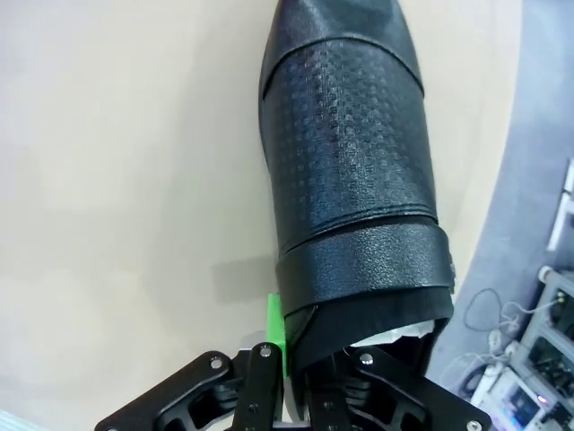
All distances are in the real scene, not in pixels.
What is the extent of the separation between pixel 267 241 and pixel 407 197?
0.11 meters

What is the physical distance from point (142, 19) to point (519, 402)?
2358 mm

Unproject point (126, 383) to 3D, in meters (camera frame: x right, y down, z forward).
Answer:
(-0.131, 0.133, 0.222)

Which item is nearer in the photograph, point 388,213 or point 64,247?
point 388,213

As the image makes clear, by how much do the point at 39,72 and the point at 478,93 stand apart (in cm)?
28.9

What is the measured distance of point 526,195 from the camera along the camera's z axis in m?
1.26

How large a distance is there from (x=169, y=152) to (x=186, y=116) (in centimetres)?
2.3

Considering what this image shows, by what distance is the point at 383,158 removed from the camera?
10.9 cm

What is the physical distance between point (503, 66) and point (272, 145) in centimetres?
18.9

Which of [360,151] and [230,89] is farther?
[230,89]

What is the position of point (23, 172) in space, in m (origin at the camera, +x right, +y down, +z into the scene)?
(-0.173, -0.032, 0.163)

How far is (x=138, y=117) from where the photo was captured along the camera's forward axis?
0.17 m

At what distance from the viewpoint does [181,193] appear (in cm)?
18.3

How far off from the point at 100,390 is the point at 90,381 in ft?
0.04

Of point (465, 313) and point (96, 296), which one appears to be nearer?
point (96, 296)

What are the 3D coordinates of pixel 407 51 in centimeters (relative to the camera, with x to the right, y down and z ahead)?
(5.4, -7.6, 12.5)

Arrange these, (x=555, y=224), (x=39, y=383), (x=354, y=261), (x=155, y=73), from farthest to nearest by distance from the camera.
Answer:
(x=555, y=224), (x=39, y=383), (x=155, y=73), (x=354, y=261)

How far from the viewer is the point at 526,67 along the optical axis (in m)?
1.06

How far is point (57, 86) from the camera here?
151 millimetres

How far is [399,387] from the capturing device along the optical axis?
84 millimetres

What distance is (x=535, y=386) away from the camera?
4.331ft

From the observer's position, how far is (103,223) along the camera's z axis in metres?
0.18

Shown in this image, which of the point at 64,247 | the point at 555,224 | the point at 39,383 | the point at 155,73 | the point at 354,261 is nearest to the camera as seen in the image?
the point at 354,261
